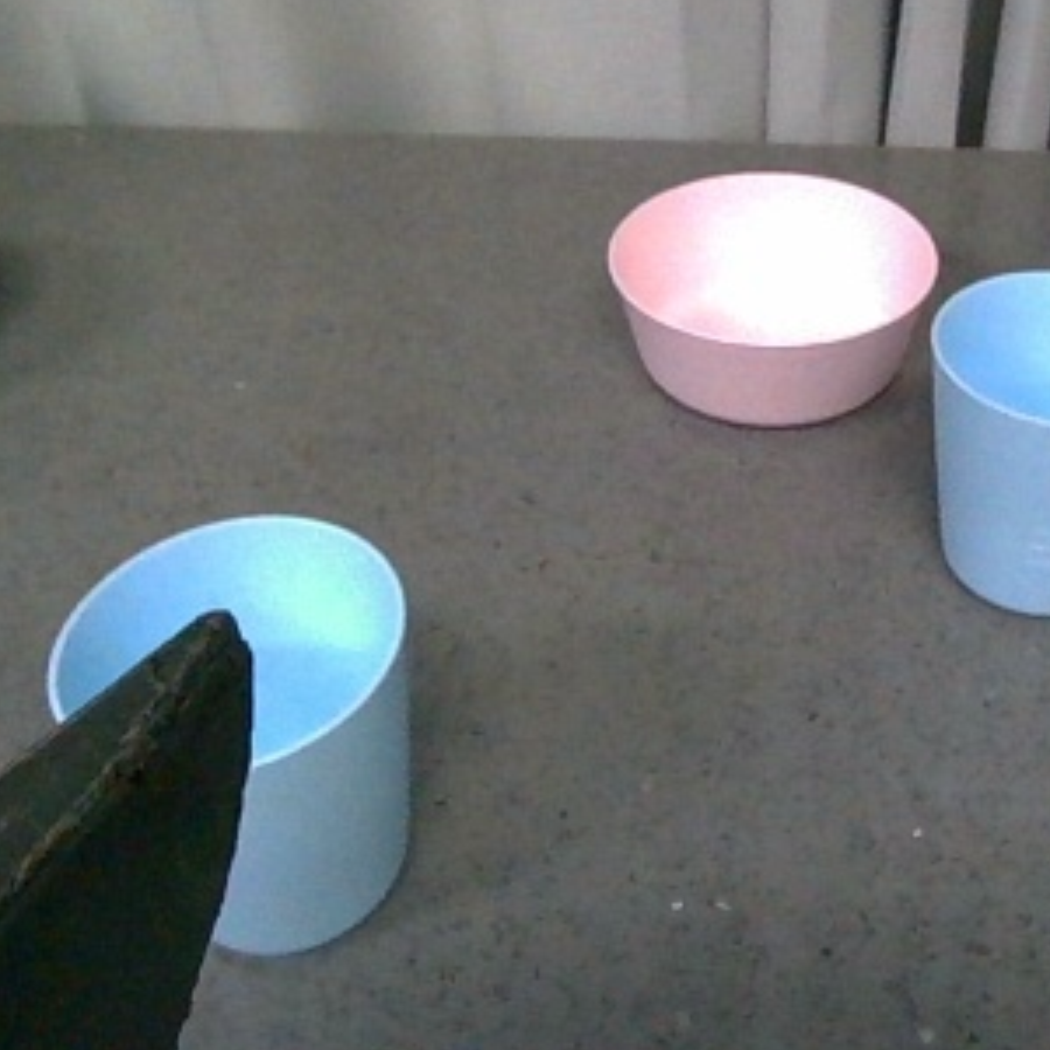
**Ignore everything else; how wide is the bowl at (771, 288)? (Unit: millimetres) Just the number.**
110

